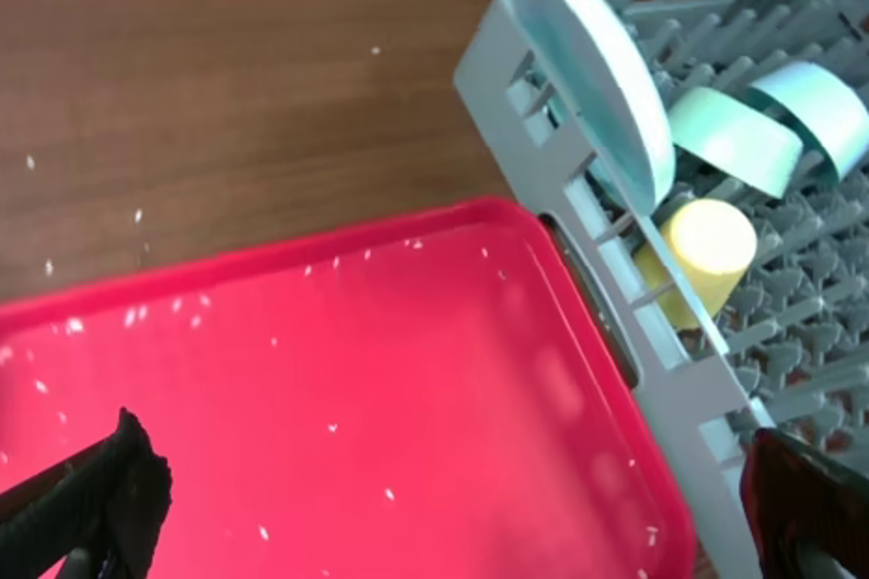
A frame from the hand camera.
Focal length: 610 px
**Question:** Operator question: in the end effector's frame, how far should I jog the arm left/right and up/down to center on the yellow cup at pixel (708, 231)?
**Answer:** Go 16.8 cm to the right and 9.5 cm down.

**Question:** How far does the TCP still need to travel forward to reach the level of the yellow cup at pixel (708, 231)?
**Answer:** 29.3 cm in the pointing direction.

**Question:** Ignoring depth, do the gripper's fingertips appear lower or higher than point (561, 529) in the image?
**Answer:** In the image, the gripper's fingertips appear higher than point (561, 529).

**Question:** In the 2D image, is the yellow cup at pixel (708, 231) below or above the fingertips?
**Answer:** The yellow cup at pixel (708, 231) appears above the fingertips in the 2D image.

